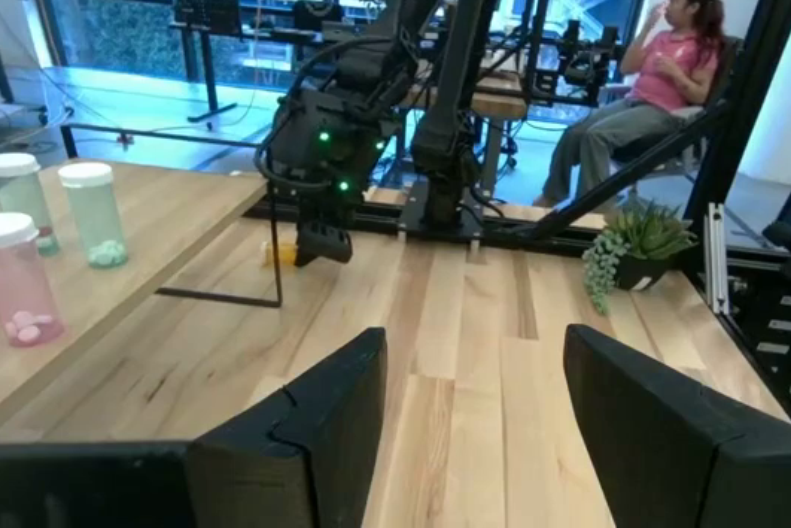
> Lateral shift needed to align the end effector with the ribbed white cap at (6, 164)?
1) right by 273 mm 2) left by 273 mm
2
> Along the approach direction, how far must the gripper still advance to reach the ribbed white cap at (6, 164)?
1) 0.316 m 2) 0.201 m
2
